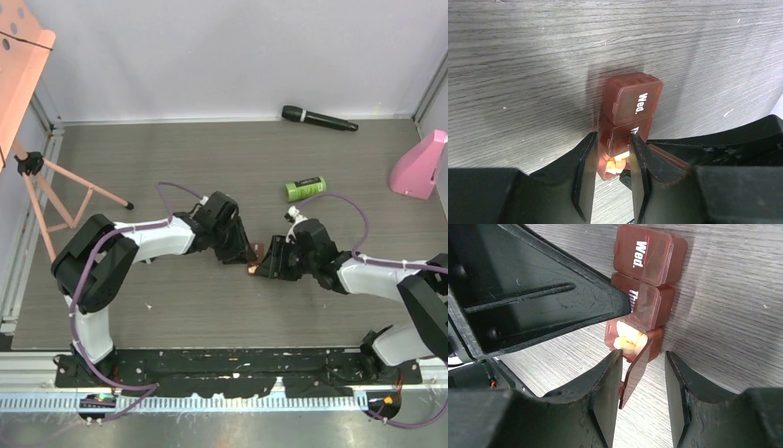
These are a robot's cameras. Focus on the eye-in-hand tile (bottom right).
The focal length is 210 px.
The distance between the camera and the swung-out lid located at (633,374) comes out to 127 millimeters.
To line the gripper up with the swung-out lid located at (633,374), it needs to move 5 millimeters to the left.
